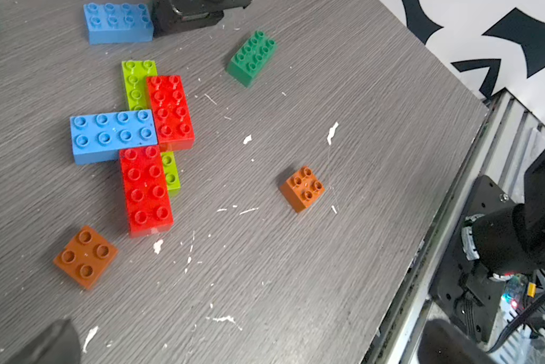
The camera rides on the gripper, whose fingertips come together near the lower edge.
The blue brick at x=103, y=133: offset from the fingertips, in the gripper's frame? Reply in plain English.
In the end effector's own frame, reaching the blue brick at x=103, y=133 takes a move of 11.0 cm left, 3.6 cm down and 19.3 cm forward.
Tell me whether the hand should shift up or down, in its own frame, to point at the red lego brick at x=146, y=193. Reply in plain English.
In the gripper's frame, pointing straight at the red lego brick at x=146, y=193 requires the gripper to move down.
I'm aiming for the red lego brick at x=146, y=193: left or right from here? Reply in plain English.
The red lego brick at x=146, y=193 is positioned to the gripper's left.
